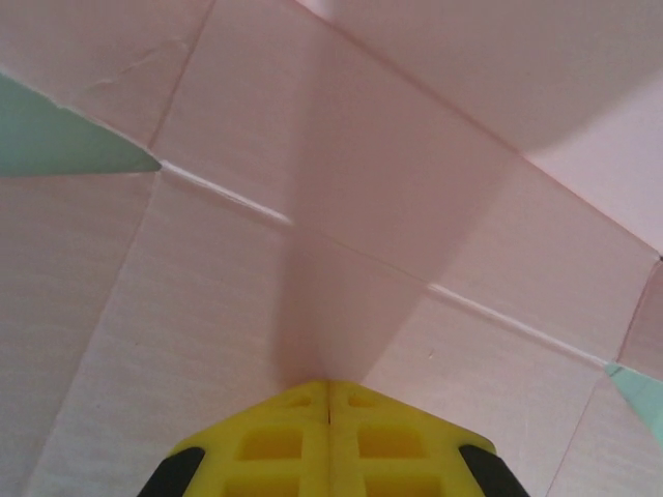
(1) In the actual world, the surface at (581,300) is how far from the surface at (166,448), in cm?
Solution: 12 cm.
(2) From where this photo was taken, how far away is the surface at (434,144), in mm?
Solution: 91 mm.
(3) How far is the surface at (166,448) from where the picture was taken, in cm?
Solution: 8 cm.
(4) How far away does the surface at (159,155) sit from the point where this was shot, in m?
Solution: 0.07 m.
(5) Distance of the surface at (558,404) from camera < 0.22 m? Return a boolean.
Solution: True
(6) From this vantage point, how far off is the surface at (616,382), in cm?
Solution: 13 cm.
